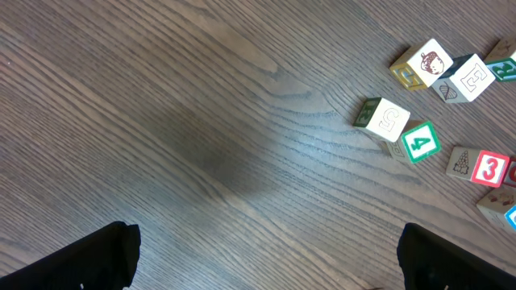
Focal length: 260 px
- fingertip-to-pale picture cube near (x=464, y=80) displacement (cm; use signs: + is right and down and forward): [18.0, -2.4, 15.7]
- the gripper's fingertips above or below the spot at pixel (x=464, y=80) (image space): below
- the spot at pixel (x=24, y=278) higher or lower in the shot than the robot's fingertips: lower
